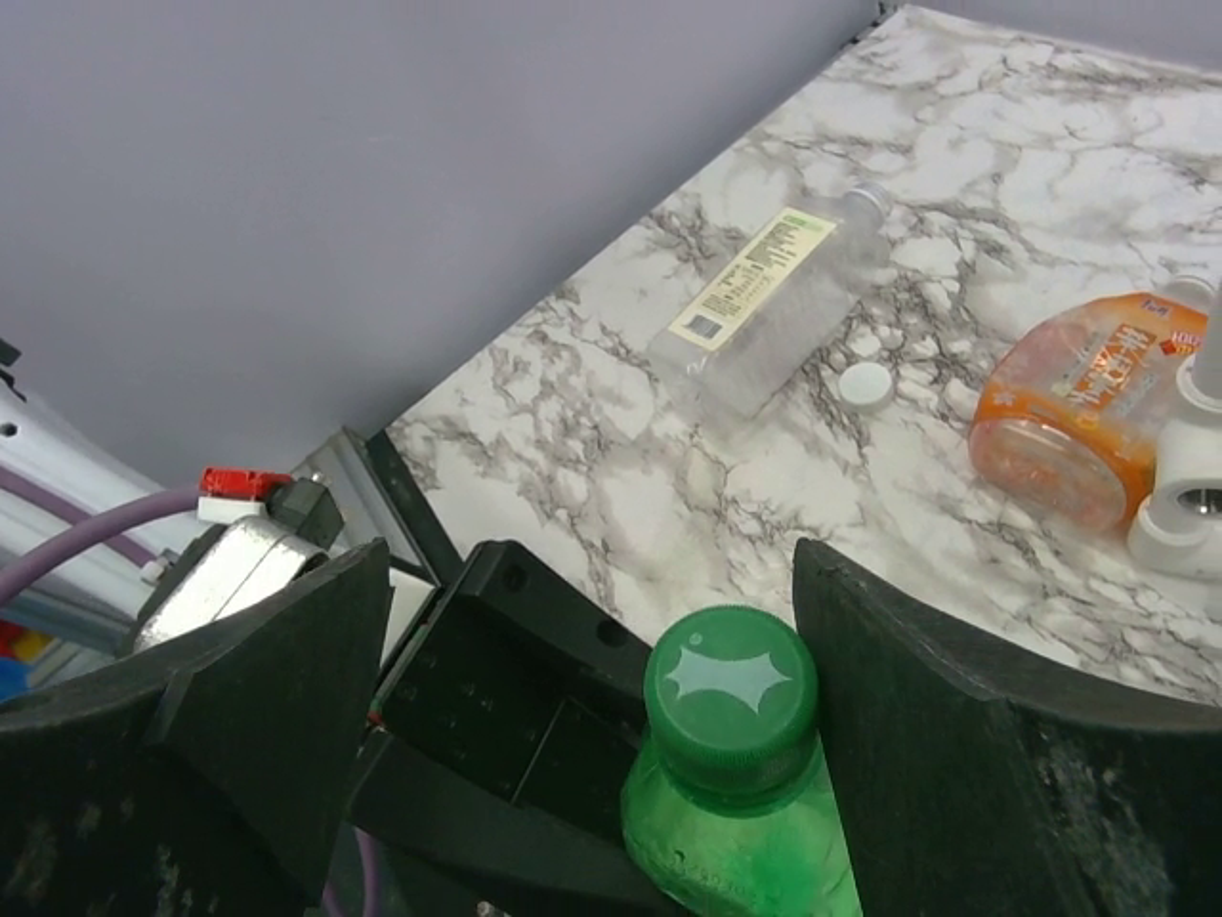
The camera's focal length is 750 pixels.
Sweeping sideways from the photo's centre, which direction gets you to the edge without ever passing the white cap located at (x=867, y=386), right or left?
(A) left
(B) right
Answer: A
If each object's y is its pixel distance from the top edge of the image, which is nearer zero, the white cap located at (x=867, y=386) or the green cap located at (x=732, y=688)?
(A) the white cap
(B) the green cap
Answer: A
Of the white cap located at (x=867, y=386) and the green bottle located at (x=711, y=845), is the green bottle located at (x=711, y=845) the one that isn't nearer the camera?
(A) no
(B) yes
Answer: A
